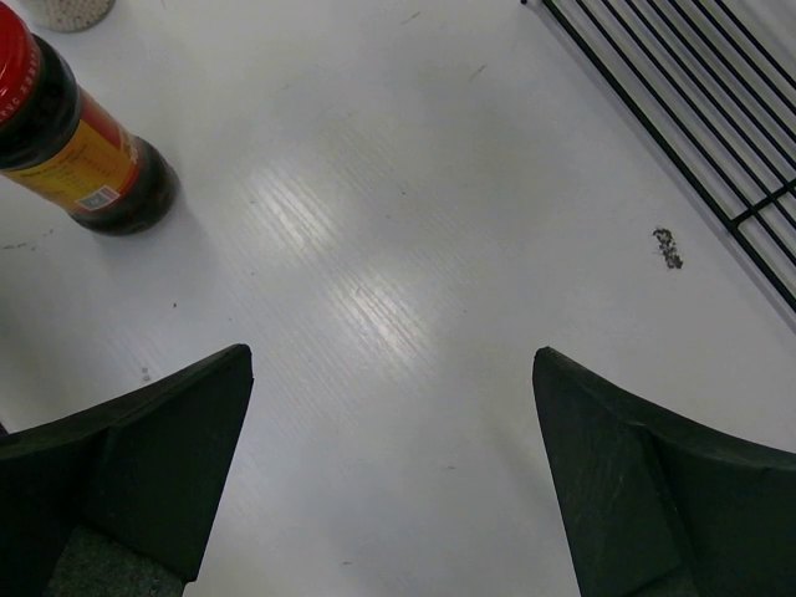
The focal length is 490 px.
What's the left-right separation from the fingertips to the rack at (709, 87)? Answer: right 8.3 inches
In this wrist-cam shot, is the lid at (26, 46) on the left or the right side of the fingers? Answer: left
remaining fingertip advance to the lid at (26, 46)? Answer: 4.7 inches
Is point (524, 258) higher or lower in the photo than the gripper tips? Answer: higher
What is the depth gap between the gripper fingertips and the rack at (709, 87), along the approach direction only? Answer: 9.6 inches
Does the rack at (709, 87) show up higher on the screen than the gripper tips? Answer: yes
